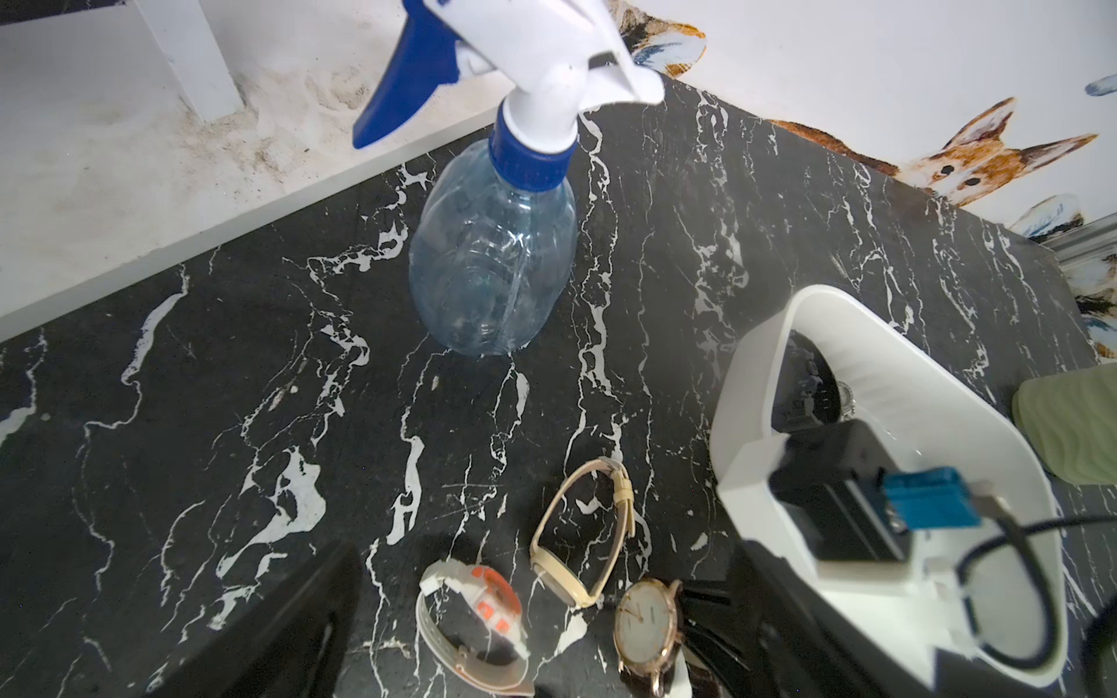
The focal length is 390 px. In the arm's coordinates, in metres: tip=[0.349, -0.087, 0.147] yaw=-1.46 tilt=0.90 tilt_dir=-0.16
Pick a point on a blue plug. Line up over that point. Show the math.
Blue plug: at (931, 499)
Spot straight below the gripper: (470, 532)
Offset right in the image ≈ 0.100 m
Offset up in the image ≈ 0.013 m
Image right, in the arm's axes = (cos(yaw), sin(yaw)) = (cos(-1.46), sin(-1.46)) = (0.111, -0.994)
Image up, in the arm's axes = (-sin(yaw), cos(yaw)) = (0.994, 0.111)
Move = offset right · image right + offset up · image up = 0.100 · (0.111, -0.994) + 0.013 · (0.994, 0.111) = (0.024, -0.098) m
Target = tip + move = (0.349, -0.087) + (0.024, -0.098) = (0.373, -0.185) m
Distance to move = √(0.024² + (-0.098)²) = 0.101 m
Lined up already (within 0.02 m)? 0.101 ≥ 0.02, so no
